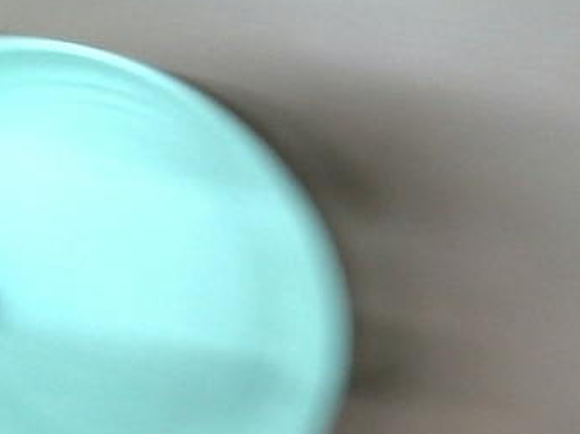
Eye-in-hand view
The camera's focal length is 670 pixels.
Input: What's the 3D distance the green plate at (118, 180) to pixel (543, 187)?
Output: 0.153 metres
Input: If I'm looking through this camera, how far away is pixel (401, 76)?
Output: 0.231 metres
